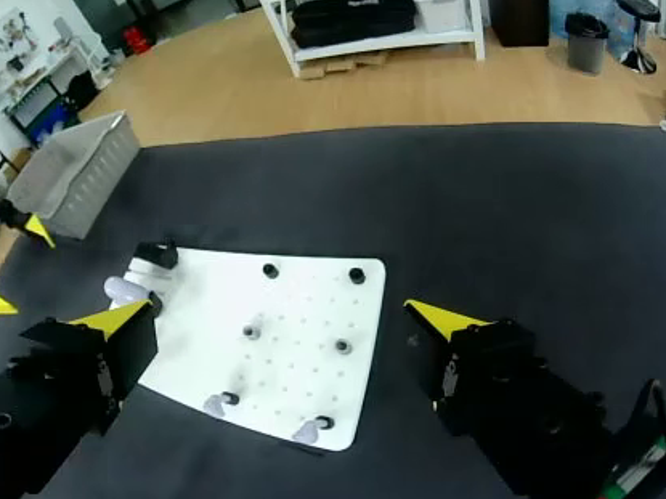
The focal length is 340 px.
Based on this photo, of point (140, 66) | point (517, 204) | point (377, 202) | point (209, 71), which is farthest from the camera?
point (140, 66)

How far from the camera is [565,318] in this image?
0.218 meters

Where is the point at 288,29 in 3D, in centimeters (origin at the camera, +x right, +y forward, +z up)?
(-24.9, 175.0, 133.3)

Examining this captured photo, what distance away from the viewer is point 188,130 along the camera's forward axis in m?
1.942

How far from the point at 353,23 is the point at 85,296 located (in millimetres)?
1874

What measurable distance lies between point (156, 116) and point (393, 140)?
98.23 inches

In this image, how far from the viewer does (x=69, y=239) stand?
450mm

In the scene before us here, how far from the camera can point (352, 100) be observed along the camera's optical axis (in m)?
1.641

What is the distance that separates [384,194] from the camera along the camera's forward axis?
0.330 meters

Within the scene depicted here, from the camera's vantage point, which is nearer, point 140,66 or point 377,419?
point 377,419

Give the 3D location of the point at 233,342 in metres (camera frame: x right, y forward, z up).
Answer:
(-0.084, 0.284, -0.084)

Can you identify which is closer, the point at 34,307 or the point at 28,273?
the point at 34,307

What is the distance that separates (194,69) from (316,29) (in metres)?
1.428

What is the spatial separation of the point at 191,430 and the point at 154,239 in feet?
0.807

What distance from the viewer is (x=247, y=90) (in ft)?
6.545

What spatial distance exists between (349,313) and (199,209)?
0.236 meters

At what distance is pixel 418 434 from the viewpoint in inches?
8.40

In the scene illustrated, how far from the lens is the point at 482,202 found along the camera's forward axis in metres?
0.292

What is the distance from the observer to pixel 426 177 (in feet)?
1.069

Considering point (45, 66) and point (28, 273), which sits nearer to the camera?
point (28, 273)

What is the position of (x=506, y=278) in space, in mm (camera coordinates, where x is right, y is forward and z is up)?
(141, 252, -29)

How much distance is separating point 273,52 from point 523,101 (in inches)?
71.77

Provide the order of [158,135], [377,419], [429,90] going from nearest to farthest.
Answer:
[377,419]
[429,90]
[158,135]
